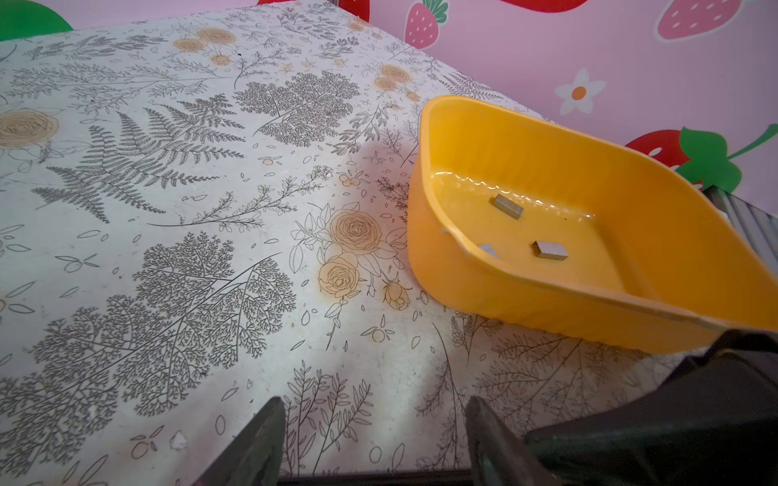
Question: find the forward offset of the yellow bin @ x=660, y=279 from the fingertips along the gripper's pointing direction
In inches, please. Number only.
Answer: 5.2

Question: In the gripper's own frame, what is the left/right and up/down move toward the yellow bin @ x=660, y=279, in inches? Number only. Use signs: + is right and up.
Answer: [+9.5, -1.3]

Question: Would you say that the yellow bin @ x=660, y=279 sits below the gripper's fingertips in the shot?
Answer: no

